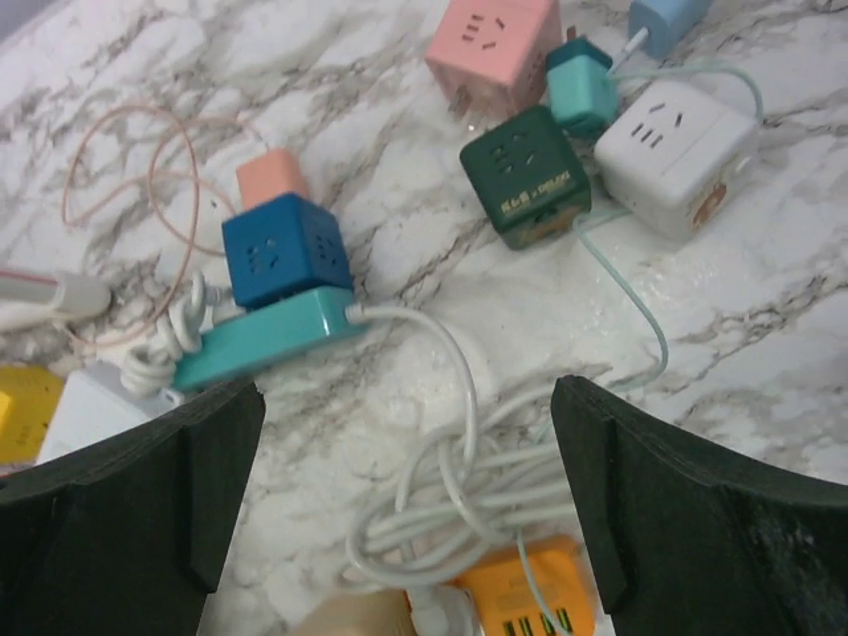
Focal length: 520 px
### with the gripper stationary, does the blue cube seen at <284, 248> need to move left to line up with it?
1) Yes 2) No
2)

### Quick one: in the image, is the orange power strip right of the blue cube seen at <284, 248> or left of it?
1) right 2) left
1)

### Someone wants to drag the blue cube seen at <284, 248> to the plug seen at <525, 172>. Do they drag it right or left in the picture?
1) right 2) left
1)

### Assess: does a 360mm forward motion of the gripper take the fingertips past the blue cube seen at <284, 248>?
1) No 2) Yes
2)

